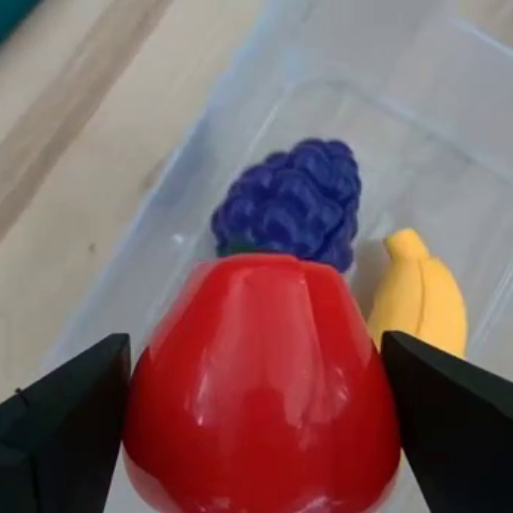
<question>In the camera's view, should the gripper head right or left to get from the banana to the red fruit at pixel x=259, y=390?</question>
<answer>Left.</answer>
<question>Suppose a calibration error shifted a marker from the banana to the red fruit at pixel x=259, y=390. In which direction is the shift, left or right?</question>
<answer>Left.</answer>
<question>If this scene were split into depth-ordered layers for compositing, would the layer for the red fruit at pixel x=259, y=390 sit above the layer for the banana?</question>
<answer>Yes.</answer>
<question>Would the banana need a longer hook than the red fruit at pixel x=259, y=390 to pull it in to the camera?</question>
<answer>Yes.</answer>
